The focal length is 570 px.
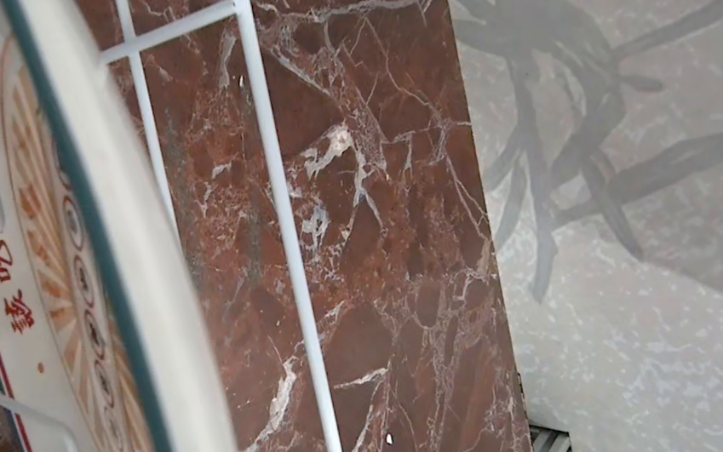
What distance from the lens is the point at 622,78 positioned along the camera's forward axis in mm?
527

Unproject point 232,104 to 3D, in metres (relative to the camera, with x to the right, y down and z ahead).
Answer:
(-0.072, -0.062, 0.307)

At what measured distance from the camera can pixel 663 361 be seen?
58.6cm

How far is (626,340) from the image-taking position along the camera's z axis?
59.8cm

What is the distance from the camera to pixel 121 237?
0.187 feet

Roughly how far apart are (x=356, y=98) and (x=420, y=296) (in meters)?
0.15

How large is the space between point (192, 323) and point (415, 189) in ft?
1.29

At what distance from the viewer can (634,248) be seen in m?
0.57

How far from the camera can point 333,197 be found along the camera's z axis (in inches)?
14.65

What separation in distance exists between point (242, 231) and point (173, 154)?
0.06 metres

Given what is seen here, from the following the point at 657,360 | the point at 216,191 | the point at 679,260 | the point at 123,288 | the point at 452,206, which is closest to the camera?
the point at 123,288

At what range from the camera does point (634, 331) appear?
0.59m

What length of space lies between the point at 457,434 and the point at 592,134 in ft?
0.89

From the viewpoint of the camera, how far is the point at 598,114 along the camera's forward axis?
21.46 inches

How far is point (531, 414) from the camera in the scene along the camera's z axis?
68.3 centimetres

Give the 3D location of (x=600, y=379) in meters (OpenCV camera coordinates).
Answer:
(0.229, 0.144, 0.625)

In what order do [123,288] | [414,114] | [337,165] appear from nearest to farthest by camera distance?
[123,288] → [337,165] → [414,114]

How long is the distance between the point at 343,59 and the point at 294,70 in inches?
1.98

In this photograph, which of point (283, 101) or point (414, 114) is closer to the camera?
point (283, 101)

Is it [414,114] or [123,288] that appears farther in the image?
[414,114]

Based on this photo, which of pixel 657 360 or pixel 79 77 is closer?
pixel 79 77

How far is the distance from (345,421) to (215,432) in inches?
12.98

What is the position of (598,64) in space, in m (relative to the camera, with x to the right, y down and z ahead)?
(0.189, -0.125, 0.533)
